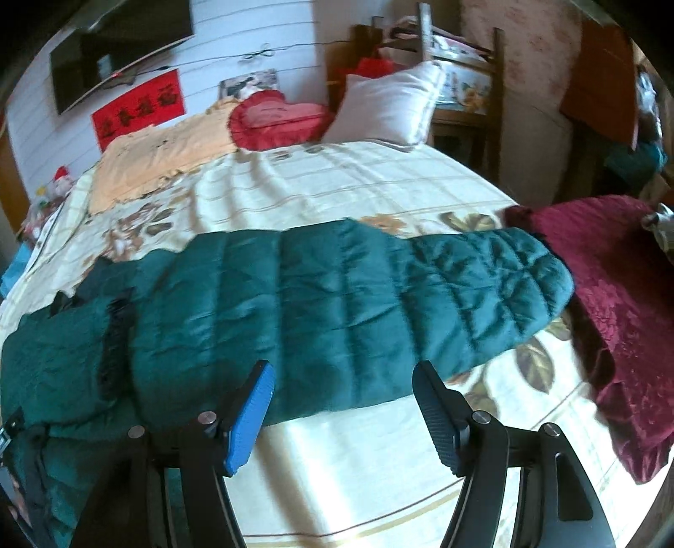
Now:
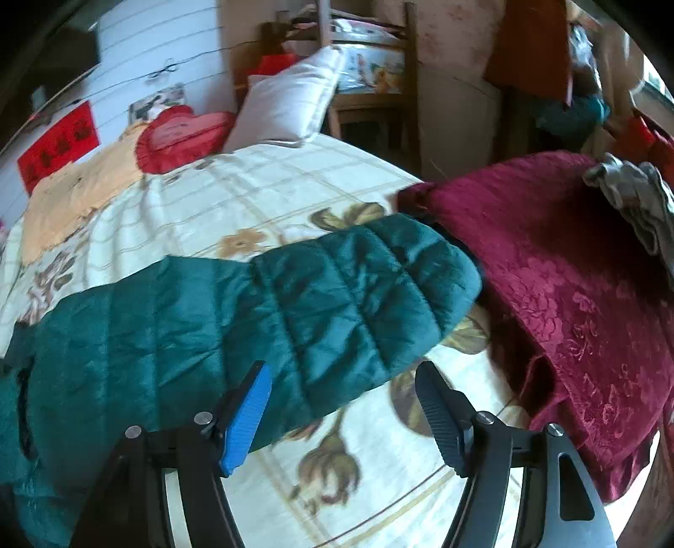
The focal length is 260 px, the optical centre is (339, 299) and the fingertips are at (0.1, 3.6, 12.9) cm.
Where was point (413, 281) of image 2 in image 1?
[533, 278]
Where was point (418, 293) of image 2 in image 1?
[537, 286]
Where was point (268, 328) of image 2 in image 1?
[442, 292]
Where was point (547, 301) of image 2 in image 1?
[610, 313]
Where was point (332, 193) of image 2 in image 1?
[452, 200]
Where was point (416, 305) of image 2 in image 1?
[537, 294]
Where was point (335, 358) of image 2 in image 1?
[489, 322]
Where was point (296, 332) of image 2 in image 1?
[461, 300]
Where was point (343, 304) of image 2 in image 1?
[489, 286]
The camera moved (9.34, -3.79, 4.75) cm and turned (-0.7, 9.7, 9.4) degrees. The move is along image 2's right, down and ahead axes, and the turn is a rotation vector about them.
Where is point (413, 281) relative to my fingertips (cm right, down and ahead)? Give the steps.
In image 1: (533, 278)
Lens distortion: too large to triangulate
Depth ≈ 18.3 cm
Right of the camera = (x - centre x) · depth / focal length = (413 - 339) · 18.3 / 260 = 5.2 cm
Down from the camera = (y - centre y) · depth / focal length = (281 - 299) · 18.3 / 260 = -1.3 cm
From the fingertips = (right, down, depth) - fingertips = (5.2, -1.3, 18.3) - (0.1, 3.6, 12.9) = (5.1, -4.9, 5.4) cm
Between the fingers? no
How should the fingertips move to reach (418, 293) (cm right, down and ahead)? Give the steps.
In image 1: (537, 286)
Lens distortion: too large to triangulate
Depth ≈ 17.8 cm
Right of the camera = (x - centre x) · depth / focal length = (418 - 339) · 17.8 / 260 = 5.4 cm
Down from the camera = (y - centre y) · depth / focal length = (293 - 299) · 17.8 / 260 = -0.4 cm
From the fingertips = (right, down, depth) - fingertips = (5.4, -0.4, 17.8) - (0.1, 3.6, 12.9) = (5.3, -4.0, 4.9) cm
Between the fingers? no
